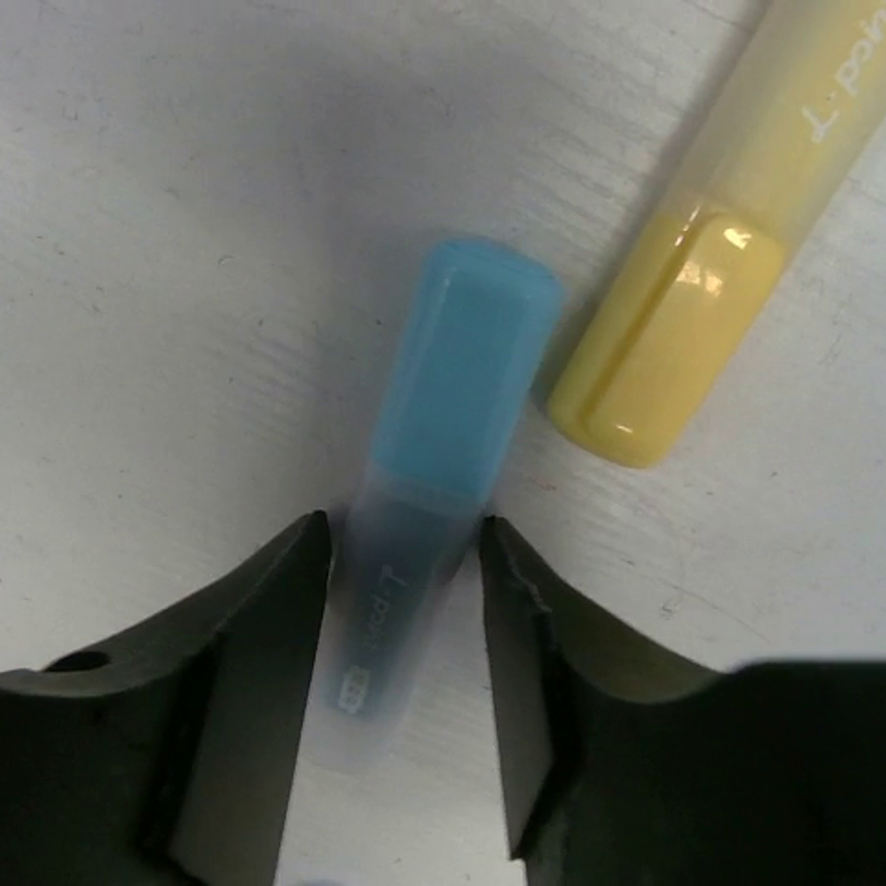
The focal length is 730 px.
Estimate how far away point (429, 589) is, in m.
0.14
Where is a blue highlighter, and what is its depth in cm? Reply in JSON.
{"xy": [484, 312], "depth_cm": 12.0}
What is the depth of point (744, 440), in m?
0.14
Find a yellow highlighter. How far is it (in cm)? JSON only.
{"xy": [826, 65], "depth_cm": 10.6}
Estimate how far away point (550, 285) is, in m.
0.12
